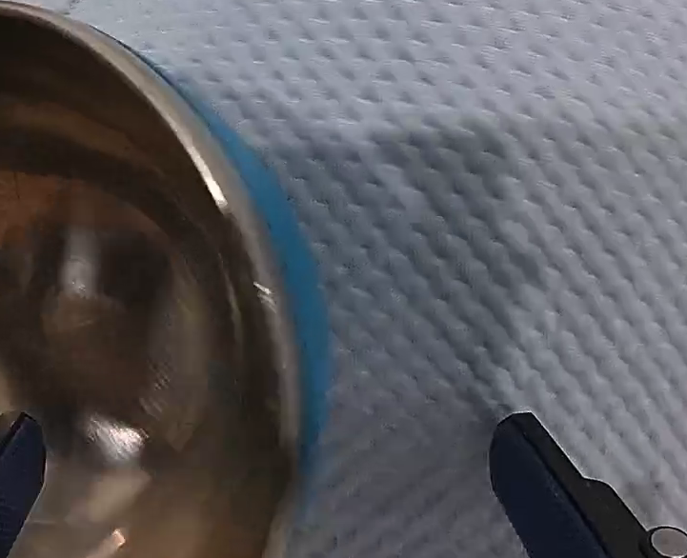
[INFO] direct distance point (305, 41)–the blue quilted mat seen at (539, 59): 0.044 meters.
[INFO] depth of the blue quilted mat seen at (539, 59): 0.096 meters.
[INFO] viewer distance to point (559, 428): 0.105 meters.
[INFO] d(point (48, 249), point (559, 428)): 0.114 meters.
